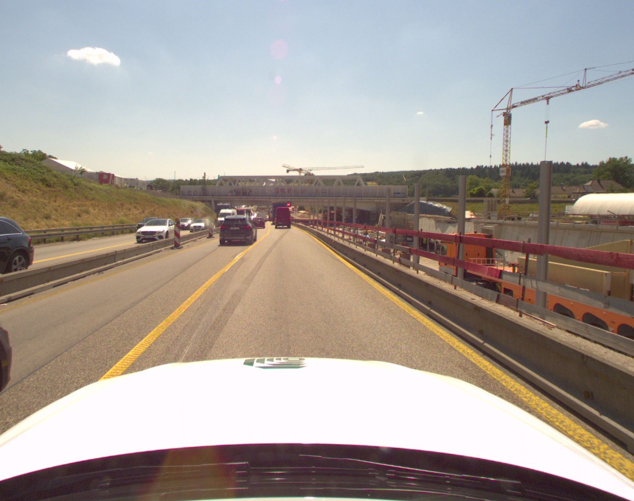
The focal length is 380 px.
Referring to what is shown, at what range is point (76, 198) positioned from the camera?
126ft

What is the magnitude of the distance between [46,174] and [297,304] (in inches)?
1669

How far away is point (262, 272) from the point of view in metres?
10.2

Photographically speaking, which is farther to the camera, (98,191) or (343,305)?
(98,191)

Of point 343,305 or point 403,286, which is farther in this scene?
point 403,286

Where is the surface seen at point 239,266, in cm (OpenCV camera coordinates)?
(-239, 48, 1126)

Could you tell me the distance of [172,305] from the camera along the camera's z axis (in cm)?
626

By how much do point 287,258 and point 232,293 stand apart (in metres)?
6.20

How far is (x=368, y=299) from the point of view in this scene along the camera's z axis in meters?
7.16

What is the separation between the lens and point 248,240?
64.5 feet

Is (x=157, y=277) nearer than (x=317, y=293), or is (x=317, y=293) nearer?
(x=317, y=293)

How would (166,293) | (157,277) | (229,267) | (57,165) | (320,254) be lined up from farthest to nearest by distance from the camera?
(57,165)
(320,254)
(229,267)
(157,277)
(166,293)

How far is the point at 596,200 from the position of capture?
255ft

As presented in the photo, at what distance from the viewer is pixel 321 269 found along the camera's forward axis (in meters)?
10.8

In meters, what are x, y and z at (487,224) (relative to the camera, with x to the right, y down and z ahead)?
(22.39, -3.57, 53.78)

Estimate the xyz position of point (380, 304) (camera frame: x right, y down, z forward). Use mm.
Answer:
(1011, 890, 6638)

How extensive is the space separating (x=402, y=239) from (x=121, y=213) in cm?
3467

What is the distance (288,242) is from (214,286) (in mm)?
13447

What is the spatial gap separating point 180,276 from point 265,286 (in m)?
2.70

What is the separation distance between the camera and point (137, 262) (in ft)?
40.5

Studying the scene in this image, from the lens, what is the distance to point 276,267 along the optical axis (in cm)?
1112

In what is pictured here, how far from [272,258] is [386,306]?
24.5ft

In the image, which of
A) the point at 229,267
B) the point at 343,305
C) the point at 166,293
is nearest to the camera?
the point at 343,305
